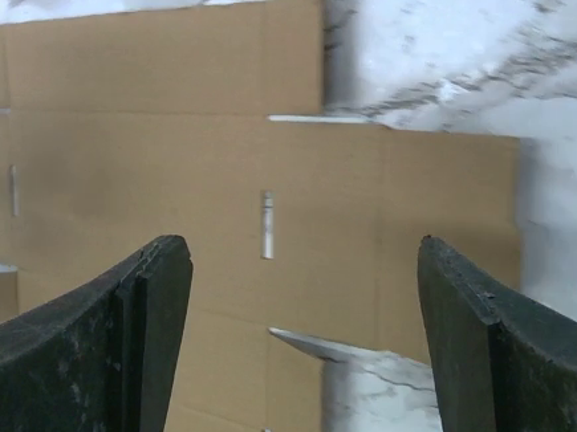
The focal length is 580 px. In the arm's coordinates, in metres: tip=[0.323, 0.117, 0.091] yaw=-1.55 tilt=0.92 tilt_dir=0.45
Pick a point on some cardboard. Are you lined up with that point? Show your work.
Cardboard: at (129, 149)
Going straight down, the gripper lands at: (409, 212)
Gap right in the picture ~ -0.145 m
Gap up in the picture ~ 0.024 m
Picture right, in the arm's axes = (cos(yaw), sin(yaw)) = (cos(-1.55), sin(-1.55)) = (0.021, -1.000)
Picture up, in the arm's axes = (-sin(yaw), cos(yaw)) = (1.000, 0.021)
Move = gap right * picture right + gap up * picture up = -0.145 * (0.021, -1.000) + 0.024 * (1.000, 0.021) = (0.021, 0.146) m
Goal = tip + move = (0.323, 0.117) + (0.021, 0.146) = (0.344, 0.263) m
Distance to move = sqrt(0.021**2 + 0.146**2) = 0.148 m
Lined up (within 0.02 m)? 0.148 >= 0.02, so no
